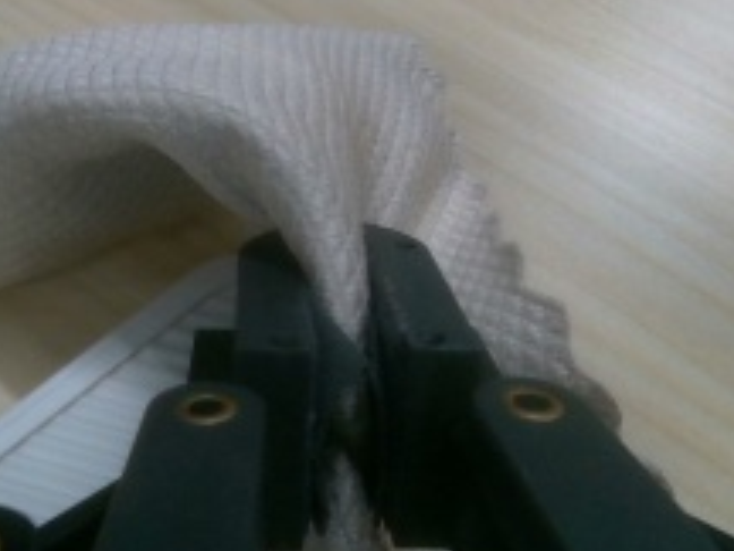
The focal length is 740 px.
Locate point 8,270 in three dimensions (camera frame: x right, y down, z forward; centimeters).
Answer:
(-6.6, -0.1, 13.0)

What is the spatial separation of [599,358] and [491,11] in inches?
4.37

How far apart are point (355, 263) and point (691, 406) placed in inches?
3.62

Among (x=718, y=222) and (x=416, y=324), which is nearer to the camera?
(x=416, y=324)

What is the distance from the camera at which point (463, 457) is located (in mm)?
76

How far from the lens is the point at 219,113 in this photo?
3.68 inches

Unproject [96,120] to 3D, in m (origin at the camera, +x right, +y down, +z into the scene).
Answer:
(-0.038, -0.022, 0.098)

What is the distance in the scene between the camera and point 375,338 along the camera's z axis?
8.8 cm

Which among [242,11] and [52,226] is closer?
[52,226]

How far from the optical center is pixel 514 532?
0.064m

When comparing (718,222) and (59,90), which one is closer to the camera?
(59,90)

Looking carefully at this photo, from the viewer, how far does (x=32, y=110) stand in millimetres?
99

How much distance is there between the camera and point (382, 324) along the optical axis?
8.5 centimetres

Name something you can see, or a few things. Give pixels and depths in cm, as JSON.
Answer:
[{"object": "white waffle-weave cloth", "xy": [205, 154], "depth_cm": 9.8}]

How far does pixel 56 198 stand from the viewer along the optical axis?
120 mm

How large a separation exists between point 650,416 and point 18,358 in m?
0.121

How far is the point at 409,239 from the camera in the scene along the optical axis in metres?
0.105

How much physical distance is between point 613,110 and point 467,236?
7.5cm
